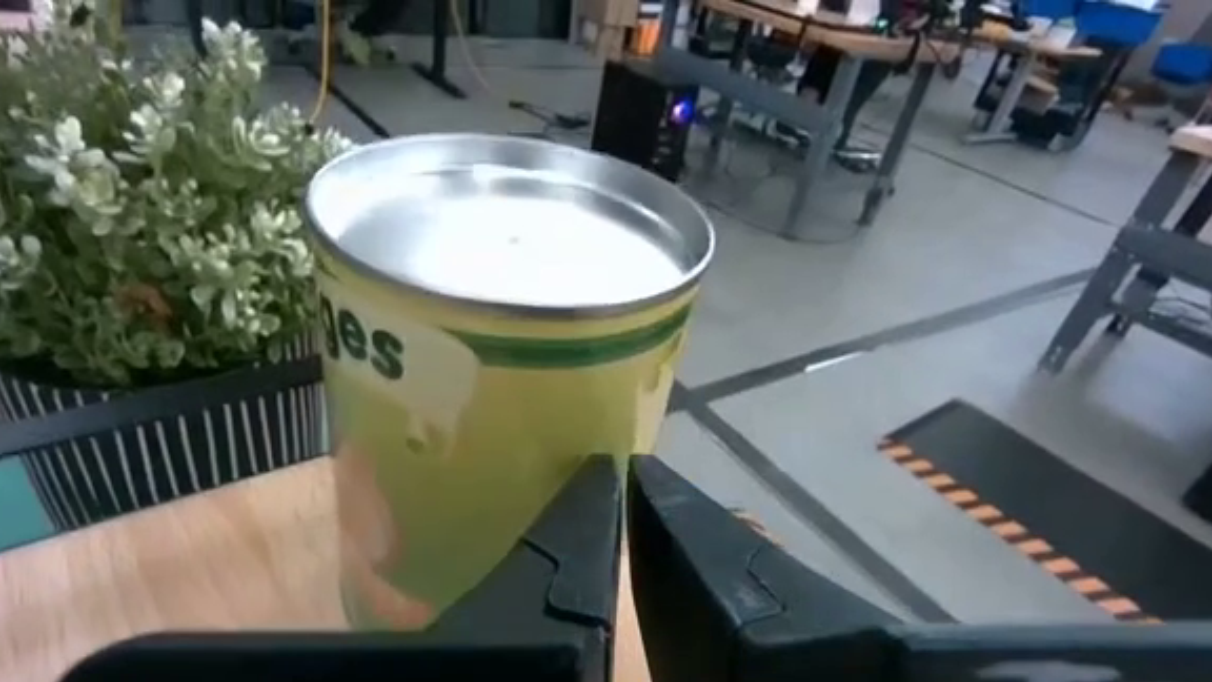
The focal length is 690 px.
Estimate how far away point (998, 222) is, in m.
3.510
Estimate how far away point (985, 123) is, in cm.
506.8
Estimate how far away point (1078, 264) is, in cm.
319.6
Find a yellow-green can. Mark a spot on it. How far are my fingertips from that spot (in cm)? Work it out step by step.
Where the fingertips would meet: at (638, 492), depth: about 10.9 cm
Yellow-green can: at (501, 360), depth: about 10.2 cm
Ahead = object depth - fingertip depth = 10.2 - 10.9 = -0.7 cm
Right of the fingertips: about -2.1 cm
Down from the fingertips: about -2.1 cm
Distance = sqrt(ahead^2 + right^2 + down^2) = sqrt((-0.7)^2 + (-2.1)^2 + (-2.1)^2) = 3.1 cm
